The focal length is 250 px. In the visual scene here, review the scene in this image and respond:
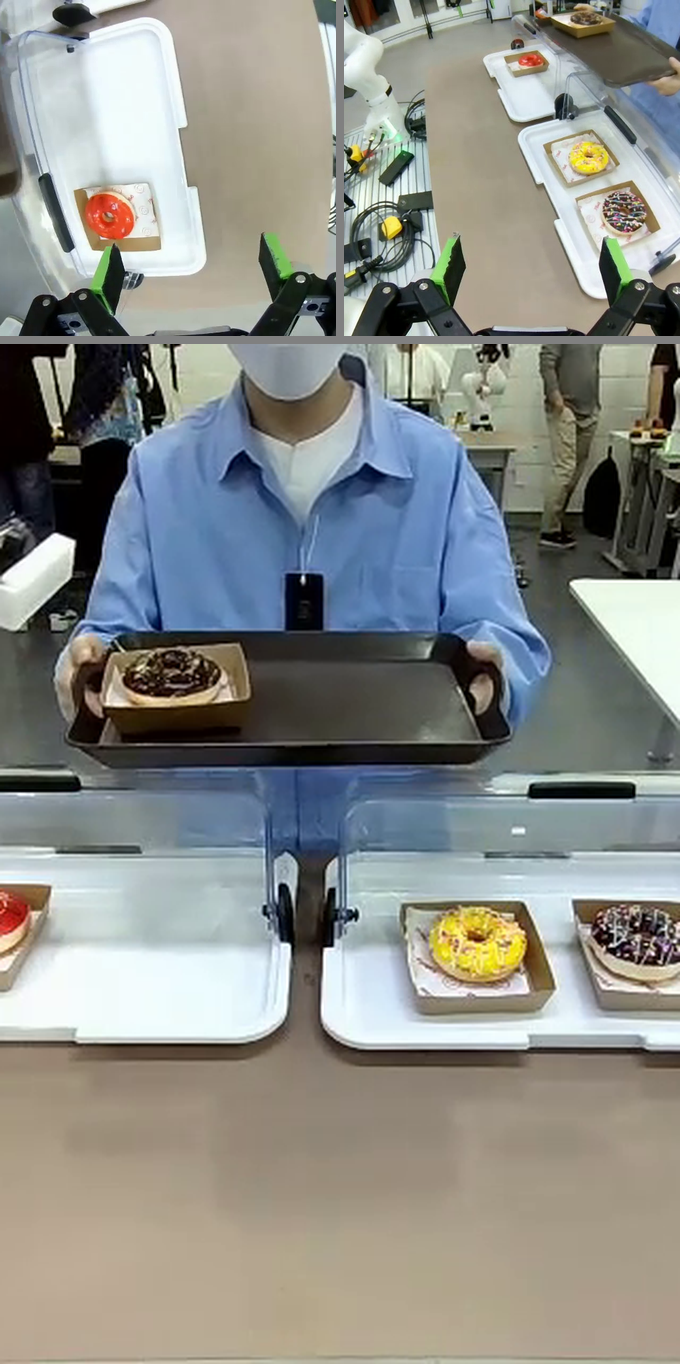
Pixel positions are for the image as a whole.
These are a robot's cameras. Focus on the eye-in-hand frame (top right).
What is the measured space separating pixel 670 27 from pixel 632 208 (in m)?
0.50

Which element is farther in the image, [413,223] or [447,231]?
[413,223]

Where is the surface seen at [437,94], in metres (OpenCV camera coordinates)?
(-0.267, -0.263, 0.863)

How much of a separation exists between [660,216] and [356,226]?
86.0 cm

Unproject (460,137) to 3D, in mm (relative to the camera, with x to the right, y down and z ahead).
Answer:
(-146, -86, 707)

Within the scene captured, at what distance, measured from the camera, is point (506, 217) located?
53.7cm

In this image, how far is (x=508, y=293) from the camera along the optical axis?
0.43m

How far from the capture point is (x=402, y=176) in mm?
839

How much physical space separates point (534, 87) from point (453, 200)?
46.5 cm

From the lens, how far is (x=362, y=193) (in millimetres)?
810

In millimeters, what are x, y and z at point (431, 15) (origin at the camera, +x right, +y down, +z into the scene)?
(-1342, -2509, 3529)

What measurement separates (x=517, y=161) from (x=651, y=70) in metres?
0.38

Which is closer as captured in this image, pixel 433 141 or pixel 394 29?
pixel 433 141

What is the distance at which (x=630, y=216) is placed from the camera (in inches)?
18.08

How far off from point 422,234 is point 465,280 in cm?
29.2

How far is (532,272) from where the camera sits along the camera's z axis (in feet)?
1.50

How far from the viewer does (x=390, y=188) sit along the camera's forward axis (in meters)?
0.81

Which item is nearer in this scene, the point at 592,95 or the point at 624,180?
the point at 592,95

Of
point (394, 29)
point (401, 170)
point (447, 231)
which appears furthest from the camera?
point (394, 29)

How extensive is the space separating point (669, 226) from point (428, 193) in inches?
26.70

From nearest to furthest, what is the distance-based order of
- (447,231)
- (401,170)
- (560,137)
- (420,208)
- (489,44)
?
(447,231) < (560,137) < (420,208) < (401,170) < (489,44)

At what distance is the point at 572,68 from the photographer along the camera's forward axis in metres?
0.60

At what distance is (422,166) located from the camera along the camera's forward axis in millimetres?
858
